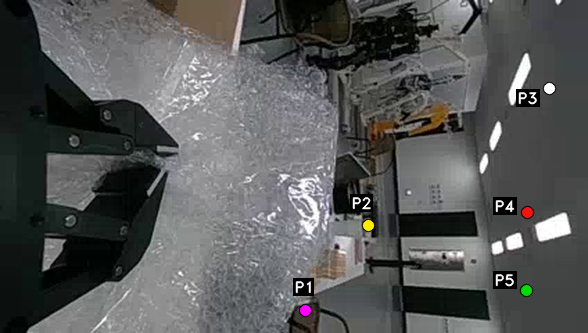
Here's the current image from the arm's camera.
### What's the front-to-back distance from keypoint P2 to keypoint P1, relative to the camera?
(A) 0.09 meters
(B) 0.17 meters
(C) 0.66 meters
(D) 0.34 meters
(D)

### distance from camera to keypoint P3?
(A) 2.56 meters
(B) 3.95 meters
(B)

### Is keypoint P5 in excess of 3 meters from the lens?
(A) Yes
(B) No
(A)

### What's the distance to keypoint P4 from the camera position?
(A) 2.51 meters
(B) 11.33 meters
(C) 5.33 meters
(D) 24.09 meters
(C)

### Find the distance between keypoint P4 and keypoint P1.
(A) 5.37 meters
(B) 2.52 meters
(A)

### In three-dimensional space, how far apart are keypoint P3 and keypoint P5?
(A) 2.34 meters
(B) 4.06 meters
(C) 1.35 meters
(B)

